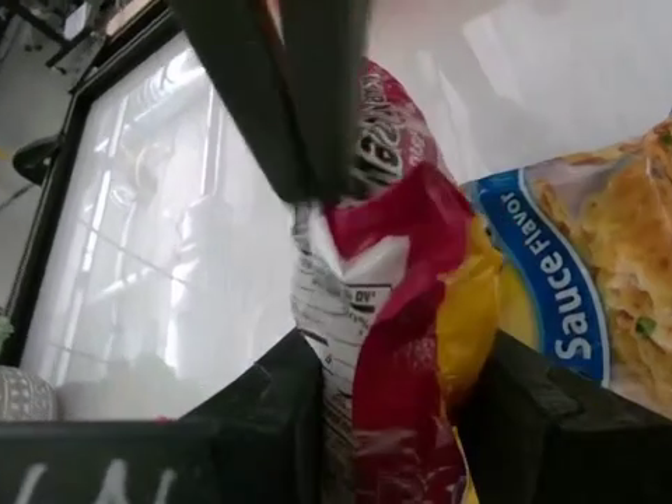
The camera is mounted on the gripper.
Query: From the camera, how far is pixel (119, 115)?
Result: 468 millimetres
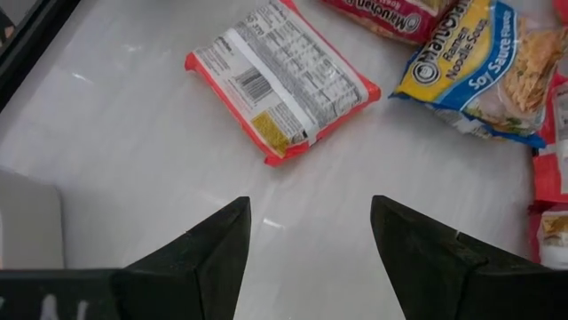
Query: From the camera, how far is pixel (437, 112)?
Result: 236 millimetres
